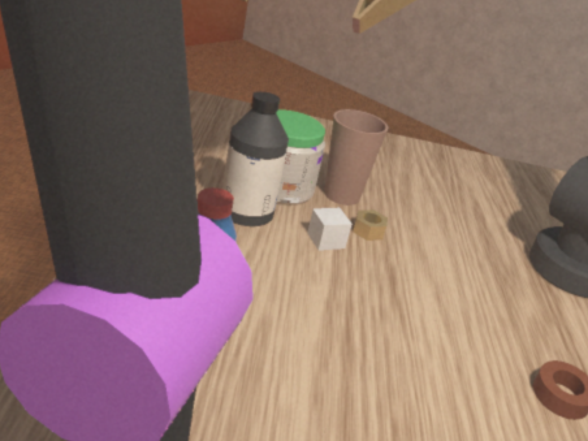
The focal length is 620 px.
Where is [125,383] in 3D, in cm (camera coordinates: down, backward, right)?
(6.8, -27.3, -7.0)

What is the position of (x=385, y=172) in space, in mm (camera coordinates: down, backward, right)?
(-73, -933, 139)

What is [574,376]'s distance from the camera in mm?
585

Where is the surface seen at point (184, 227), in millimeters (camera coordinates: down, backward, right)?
(3, -278, -47)

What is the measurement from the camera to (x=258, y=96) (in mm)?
684

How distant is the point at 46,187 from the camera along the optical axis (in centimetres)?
25.9

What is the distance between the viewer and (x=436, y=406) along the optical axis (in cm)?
54.7

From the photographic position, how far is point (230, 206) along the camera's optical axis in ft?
1.763

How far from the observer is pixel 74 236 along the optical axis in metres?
0.262

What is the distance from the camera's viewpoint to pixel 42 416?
30.2 centimetres

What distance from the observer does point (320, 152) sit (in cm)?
77.7

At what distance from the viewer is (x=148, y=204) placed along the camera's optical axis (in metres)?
0.259
